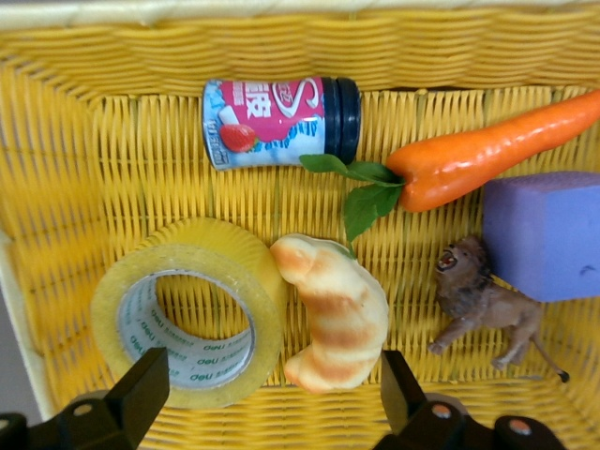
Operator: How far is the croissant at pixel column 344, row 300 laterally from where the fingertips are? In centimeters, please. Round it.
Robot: right by 4 cm
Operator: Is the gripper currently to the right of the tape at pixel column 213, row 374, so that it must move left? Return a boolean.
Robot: true
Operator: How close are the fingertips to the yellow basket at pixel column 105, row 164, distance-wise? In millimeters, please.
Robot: 166 mm
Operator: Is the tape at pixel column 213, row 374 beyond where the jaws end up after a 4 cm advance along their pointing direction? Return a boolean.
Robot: true
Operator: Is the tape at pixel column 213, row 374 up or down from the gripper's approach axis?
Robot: down
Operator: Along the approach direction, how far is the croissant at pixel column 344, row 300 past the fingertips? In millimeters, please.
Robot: 54 mm
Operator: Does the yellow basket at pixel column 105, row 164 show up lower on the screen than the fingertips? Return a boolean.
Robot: false
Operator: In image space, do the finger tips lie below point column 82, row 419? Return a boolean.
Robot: false
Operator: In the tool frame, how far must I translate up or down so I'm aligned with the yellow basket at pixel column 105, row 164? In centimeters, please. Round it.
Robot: up by 9 cm
